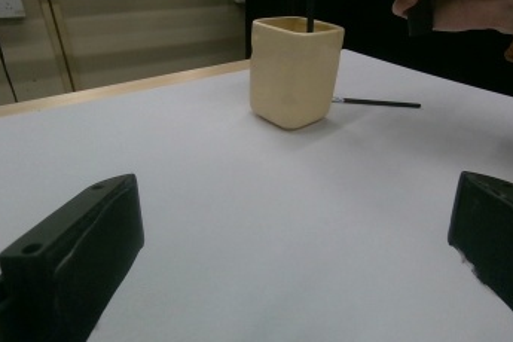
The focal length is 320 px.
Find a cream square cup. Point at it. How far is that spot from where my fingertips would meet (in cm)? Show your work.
Where the fingertips would meet: at (293, 182), depth ≈ 11.2 cm
Cream square cup: at (295, 60), depth ≈ 32.5 cm
Ahead = object depth − fingertip depth = 32.5 − 11.2 = 21.3 cm
Right of the fingertips ≈ 2.3 cm
Down from the fingertips ≈ -11.1 cm
Straight-line distance = √(ahead² + right² + down²) = √(21.3² + 2.3² + (-11.1)²) = 24.1 cm
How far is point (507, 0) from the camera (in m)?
0.311
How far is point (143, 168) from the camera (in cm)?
29.5
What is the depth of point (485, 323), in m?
0.188
